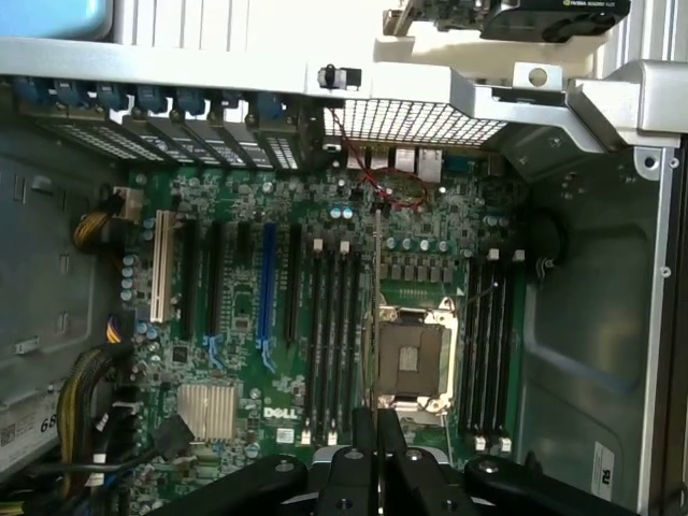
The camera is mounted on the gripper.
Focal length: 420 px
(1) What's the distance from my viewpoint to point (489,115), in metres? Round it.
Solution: approximately 0.21 metres
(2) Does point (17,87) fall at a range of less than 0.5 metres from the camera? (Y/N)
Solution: Y
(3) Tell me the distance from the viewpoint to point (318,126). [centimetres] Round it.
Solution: approximately 28 centimetres
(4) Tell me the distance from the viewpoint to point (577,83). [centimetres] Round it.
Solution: approximately 20 centimetres
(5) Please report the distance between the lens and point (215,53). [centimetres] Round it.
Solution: approximately 19 centimetres
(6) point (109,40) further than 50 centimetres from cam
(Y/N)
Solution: N
